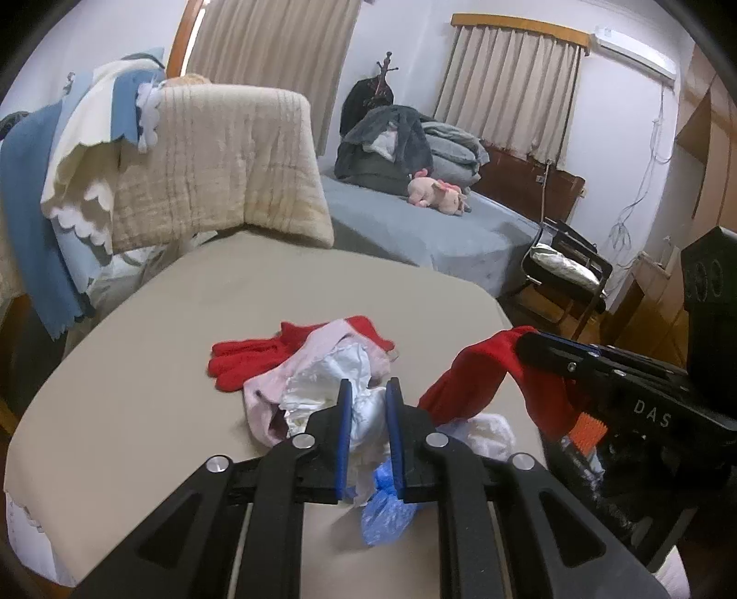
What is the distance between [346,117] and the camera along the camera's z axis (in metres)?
2.347

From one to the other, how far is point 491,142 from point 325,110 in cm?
161.6

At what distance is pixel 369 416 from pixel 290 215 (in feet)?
1.497

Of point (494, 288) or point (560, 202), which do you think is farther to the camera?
point (560, 202)

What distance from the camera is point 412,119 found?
50.26 inches

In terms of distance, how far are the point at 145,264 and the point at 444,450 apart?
1620 millimetres

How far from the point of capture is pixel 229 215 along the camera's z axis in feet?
1.483

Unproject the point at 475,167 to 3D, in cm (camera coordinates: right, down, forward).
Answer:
(58.8, -81.5, 133.3)

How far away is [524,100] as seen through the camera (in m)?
1.715

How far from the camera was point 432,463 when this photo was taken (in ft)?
0.234

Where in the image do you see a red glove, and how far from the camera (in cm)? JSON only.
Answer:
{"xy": [240, 364], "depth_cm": 25.7}

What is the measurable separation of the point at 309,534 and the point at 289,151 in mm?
539

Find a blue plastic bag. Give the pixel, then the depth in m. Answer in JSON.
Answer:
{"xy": [387, 512], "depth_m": 0.151}

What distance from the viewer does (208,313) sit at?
31.7 centimetres

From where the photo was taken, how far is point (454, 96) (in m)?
2.170

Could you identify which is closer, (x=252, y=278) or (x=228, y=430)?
(x=228, y=430)

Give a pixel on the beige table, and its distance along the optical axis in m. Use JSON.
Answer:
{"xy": [138, 369], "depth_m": 0.221}

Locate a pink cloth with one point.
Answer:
[323,350]

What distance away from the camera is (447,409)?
190 millimetres

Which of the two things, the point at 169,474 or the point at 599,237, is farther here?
the point at 599,237

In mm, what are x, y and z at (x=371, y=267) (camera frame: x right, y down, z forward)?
(6, -83, 503)

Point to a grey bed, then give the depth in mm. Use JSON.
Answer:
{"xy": [415, 221], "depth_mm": 971}
